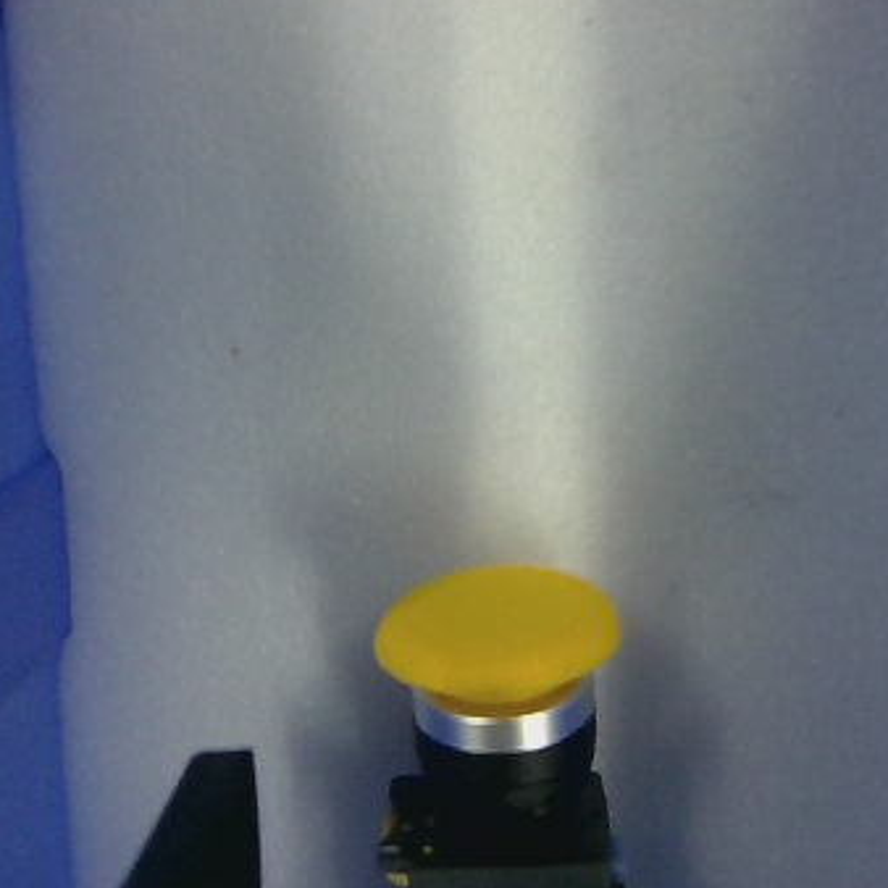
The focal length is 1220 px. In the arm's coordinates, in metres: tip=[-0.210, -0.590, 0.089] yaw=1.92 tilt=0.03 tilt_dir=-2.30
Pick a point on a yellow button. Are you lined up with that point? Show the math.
Yellow button: pixel (492, 639)
Spot straight below the gripper: (580, 692)
Gap right in the image ~ -0.013 m
Gap up in the image ~ 0.007 m
Image right, in the arm's axes = (cos(yaw), sin(yaw)) = (cos(1.92), sin(1.92)) = (-0.342, 0.940)
Image up, in the arm's axes = (-sin(yaw), cos(yaw)) = (-0.940, -0.342)
Move = gap right * image right + gap up * image up = -0.013 * (-0.342, 0.940) + 0.007 * (-0.940, -0.342) = (-0.002, -0.015) m
New position = tip + move = (-0.210, -0.590) + (-0.002, -0.015) = (-0.212, -0.605) m
Length of the move = sqrt((-0.002)**2 + (-0.015)**2) = 0.015 m
Lined up (within 0.02 m)? 0.015 < 0.02, so yes
